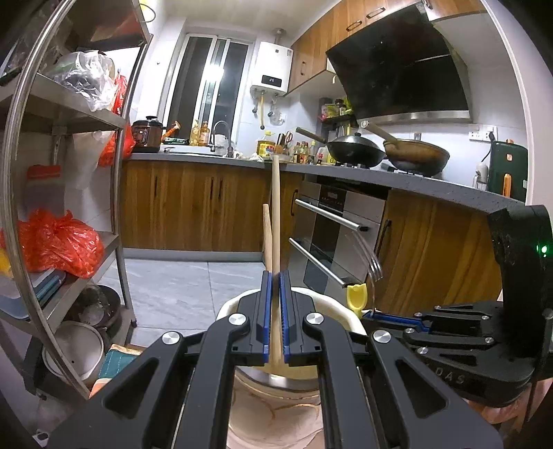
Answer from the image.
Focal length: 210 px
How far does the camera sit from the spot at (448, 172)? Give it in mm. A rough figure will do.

773 mm

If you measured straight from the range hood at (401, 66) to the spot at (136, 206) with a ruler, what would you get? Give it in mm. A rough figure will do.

1862 mm

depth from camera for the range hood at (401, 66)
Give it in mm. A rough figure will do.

726 mm

